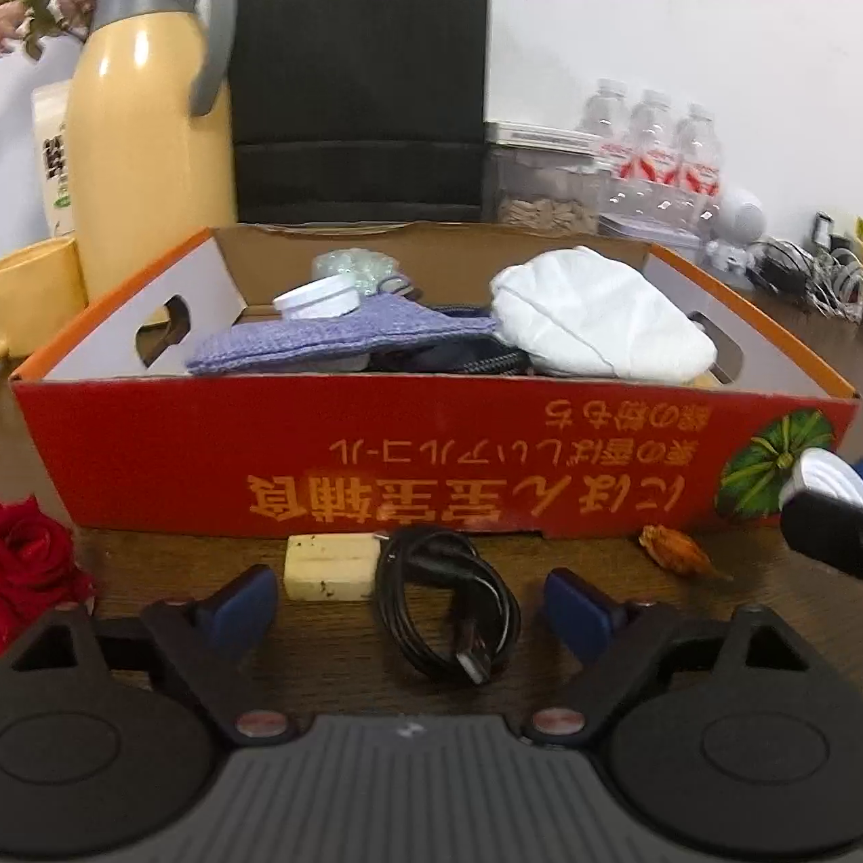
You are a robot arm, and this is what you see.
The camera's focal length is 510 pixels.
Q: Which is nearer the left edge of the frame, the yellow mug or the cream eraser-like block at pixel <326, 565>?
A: The yellow mug.
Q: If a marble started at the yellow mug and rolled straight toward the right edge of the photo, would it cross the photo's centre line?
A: Yes.
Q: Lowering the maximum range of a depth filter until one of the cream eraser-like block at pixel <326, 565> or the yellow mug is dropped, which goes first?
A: The yellow mug.
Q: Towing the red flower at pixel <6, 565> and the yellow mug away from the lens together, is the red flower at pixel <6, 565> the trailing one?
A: Yes.
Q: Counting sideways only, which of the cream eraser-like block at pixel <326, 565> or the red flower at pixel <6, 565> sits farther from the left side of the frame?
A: The cream eraser-like block.
